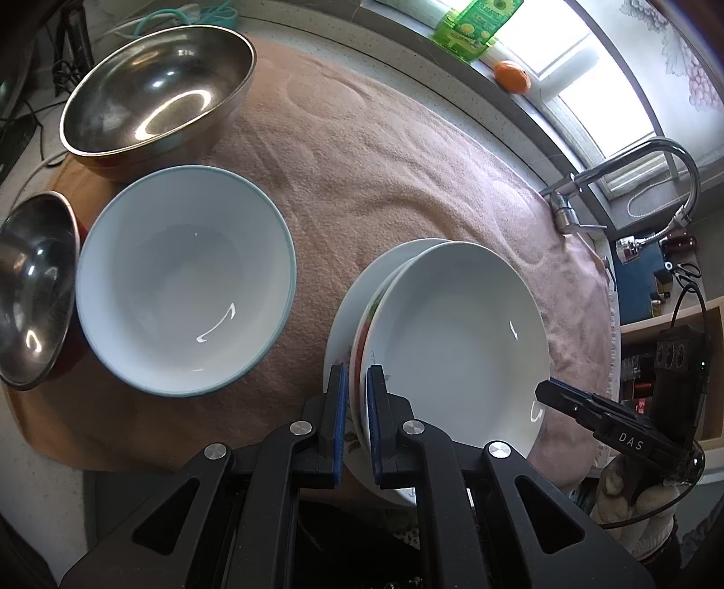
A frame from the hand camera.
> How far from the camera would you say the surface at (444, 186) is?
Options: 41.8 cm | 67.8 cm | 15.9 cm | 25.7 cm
25.7 cm
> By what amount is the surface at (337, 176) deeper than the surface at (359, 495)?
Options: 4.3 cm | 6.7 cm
4.3 cm
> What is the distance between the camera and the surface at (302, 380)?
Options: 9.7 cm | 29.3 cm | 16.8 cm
16.8 cm
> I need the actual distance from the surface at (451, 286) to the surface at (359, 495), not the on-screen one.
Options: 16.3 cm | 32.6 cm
16.3 cm
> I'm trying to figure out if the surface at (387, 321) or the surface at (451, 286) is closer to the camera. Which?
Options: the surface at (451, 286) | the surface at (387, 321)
the surface at (387, 321)
